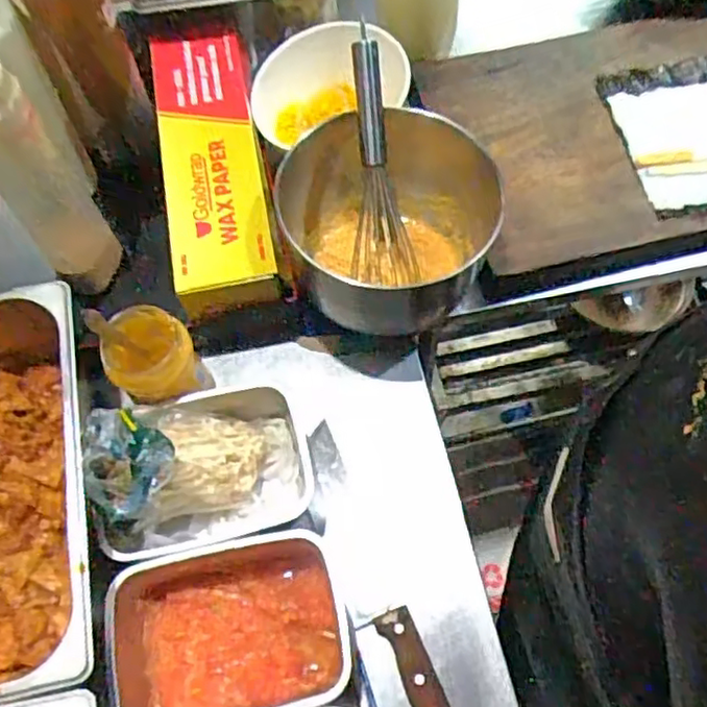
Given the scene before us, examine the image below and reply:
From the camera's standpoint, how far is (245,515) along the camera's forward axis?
0.639 meters

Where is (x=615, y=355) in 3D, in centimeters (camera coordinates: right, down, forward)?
(51.0, 0.3, 133.2)

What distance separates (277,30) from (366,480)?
0.599m

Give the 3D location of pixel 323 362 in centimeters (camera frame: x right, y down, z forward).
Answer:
(-3.1, 0.9, 70.4)

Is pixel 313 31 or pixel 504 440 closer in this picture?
pixel 313 31

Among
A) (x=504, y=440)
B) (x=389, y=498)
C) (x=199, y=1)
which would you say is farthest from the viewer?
(x=504, y=440)

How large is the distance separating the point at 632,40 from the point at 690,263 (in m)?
0.284

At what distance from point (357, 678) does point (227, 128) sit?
540 millimetres

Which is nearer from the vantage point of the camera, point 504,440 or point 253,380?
point 253,380

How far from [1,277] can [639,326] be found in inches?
44.75

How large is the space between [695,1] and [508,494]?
900 millimetres

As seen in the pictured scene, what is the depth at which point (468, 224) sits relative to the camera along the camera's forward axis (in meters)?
0.723

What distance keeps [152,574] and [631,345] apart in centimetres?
106.2

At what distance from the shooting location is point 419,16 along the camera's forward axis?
1.086 metres

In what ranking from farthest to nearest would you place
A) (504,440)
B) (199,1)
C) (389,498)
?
(504,440)
(199,1)
(389,498)

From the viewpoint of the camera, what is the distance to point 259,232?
655 mm

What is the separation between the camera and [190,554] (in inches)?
22.01

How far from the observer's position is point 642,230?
719 mm

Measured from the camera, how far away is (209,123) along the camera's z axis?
70.8 centimetres

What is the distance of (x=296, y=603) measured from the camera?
1.946 feet

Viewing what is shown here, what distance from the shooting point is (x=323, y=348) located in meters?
0.714

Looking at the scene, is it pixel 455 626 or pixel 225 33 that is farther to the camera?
pixel 225 33

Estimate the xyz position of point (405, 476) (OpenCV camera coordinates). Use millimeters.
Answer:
(50, 118, 660)
